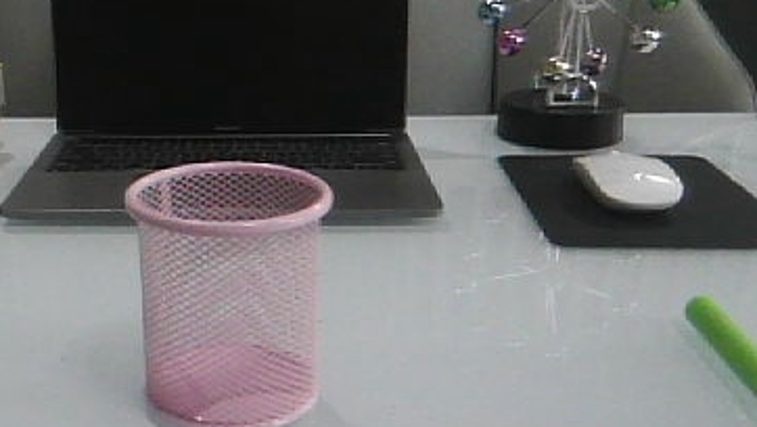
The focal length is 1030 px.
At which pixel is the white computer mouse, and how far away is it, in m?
(615, 178), 0.706 m
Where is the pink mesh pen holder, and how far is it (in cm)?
(231, 245), 41.3 cm
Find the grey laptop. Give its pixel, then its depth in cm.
(241, 17), 86.4 cm
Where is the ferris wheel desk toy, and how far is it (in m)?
(559, 105), 0.877 m
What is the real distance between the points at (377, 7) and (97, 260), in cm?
36.7
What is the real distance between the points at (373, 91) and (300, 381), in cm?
47.8
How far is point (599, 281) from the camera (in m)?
0.609
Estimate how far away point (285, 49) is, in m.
0.869
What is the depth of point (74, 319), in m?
0.570
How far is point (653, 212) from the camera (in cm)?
68.7
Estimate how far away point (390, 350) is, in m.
0.531
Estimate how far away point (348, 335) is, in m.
0.546
